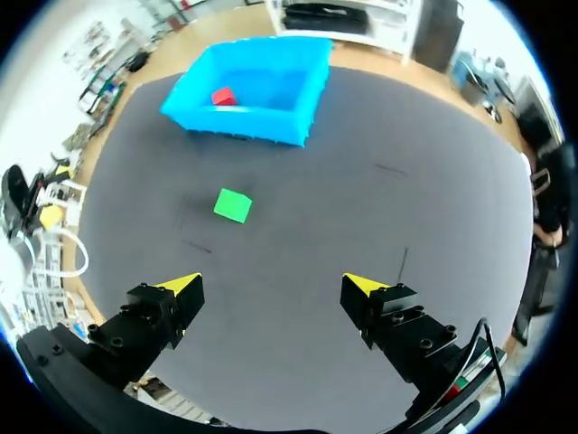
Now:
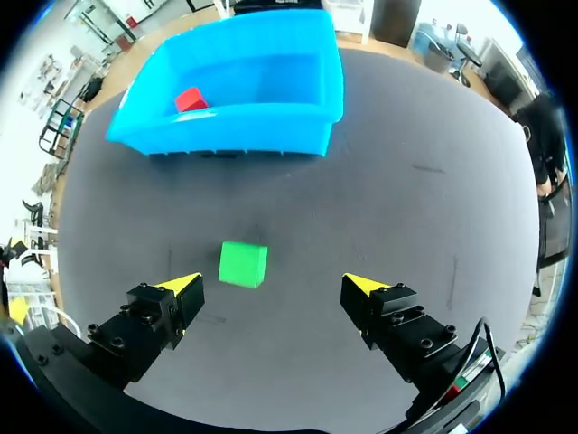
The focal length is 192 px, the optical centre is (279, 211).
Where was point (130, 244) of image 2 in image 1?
[158, 189]
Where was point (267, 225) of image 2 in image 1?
[255, 186]
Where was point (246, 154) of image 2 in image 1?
[252, 139]
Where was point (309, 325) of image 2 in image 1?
[266, 263]
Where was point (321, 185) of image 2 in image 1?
[297, 167]
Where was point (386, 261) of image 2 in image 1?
[333, 229]
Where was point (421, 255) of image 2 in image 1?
[367, 233]
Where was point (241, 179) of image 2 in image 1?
[246, 155]
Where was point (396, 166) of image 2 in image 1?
[358, 162]
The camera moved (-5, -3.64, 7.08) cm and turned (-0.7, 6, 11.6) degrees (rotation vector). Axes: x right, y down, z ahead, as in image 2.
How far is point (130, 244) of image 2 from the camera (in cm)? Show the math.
Same point in image 1: (158, 189)
Lens distortion: too large to triangulate
Estimated depth ~ 18.3 cm
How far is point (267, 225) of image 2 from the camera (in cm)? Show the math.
Same point in image 1: (255, 186)
Lens distortion: small
Without the rotation = (255, 186) rotated by (0.7, -6, -11.6) degrees = (229, 191)
Disparity in x = 229 - 267 = -38 px
Pixels from centre = 229 - 279 = -50 px
Depth = (focal length * move right - pixels from centre * move ahead) / disparity = (192 * (-5) - (-50) * 7.08) / (-38) = (-960 - (-354)) / (-38) = -606 / (-38) = 15.9 cm
